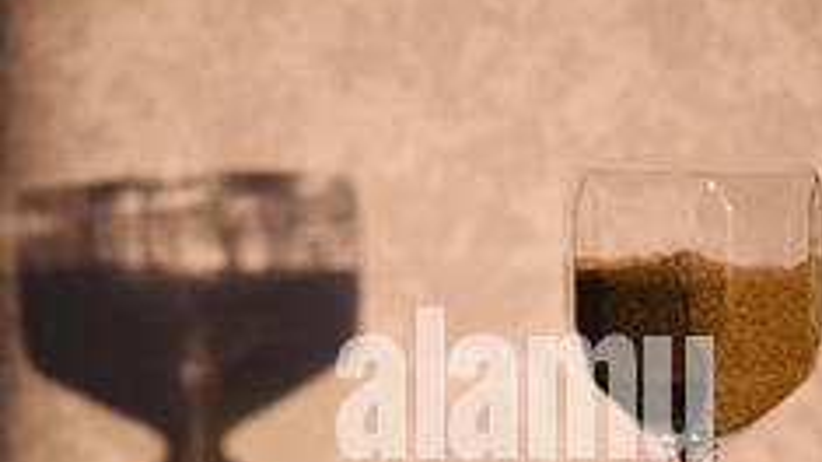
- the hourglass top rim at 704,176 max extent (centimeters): 5.5
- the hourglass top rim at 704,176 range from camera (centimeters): 60.3
